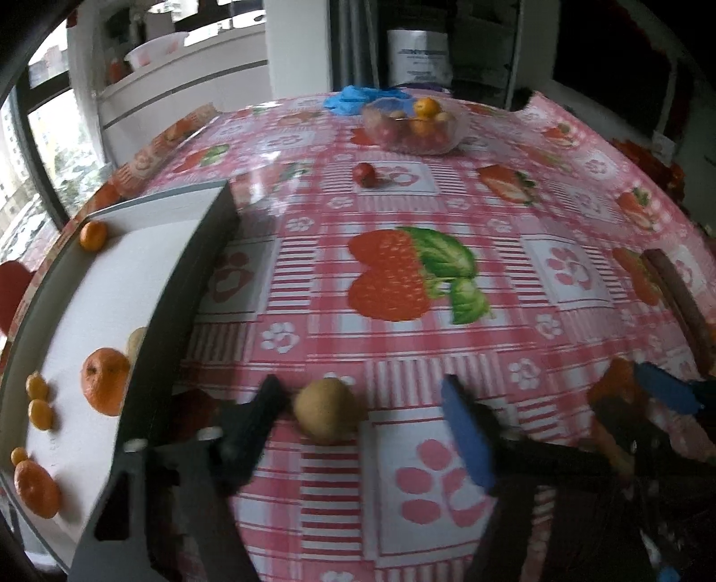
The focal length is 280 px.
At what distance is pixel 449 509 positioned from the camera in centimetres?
9.0

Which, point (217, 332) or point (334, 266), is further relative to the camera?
point (334, 266)

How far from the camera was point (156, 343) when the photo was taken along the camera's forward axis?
10.8cm

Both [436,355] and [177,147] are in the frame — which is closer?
[436,355]

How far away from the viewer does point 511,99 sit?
1.229m

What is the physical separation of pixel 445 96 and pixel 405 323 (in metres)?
1.378

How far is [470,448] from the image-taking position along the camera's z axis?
0.255 ft

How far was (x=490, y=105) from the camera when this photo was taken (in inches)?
51.08

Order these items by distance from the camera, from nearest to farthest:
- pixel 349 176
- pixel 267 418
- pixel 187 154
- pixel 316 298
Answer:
1. pixel 267 418
2. pixel 316 298
3. pixel 349 176
4. pixel 187 154

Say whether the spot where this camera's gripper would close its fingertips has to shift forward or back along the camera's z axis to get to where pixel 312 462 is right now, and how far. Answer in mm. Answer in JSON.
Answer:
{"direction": "back", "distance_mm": 26}

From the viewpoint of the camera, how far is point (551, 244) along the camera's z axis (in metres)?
0.185

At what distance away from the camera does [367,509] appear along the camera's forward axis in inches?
3.62

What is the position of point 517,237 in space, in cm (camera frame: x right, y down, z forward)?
(12.4, -5.5, 18.9)

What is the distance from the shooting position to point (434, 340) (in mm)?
139

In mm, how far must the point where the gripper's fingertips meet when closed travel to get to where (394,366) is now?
18

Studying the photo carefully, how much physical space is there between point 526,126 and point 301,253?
58.2 cm

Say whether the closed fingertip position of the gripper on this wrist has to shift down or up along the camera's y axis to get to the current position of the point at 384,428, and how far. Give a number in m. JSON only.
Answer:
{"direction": "down", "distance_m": 0.019}

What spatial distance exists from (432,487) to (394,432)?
0.101 ft

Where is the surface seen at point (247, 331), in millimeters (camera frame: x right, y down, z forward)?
(-62, 14, 143)

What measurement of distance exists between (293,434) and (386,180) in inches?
8.60

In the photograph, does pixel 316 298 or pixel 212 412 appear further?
pixel 316 298

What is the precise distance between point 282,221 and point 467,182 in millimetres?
178

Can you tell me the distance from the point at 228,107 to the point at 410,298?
1.509 metres

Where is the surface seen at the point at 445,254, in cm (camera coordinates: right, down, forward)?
(5.6, -3.5, 17.6)

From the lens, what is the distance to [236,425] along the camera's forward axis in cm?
7.6

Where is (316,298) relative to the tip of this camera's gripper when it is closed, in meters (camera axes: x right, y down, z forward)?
(-0.025, -0.039, 0.025)

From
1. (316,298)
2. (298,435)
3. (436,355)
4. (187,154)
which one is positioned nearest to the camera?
(298,435)
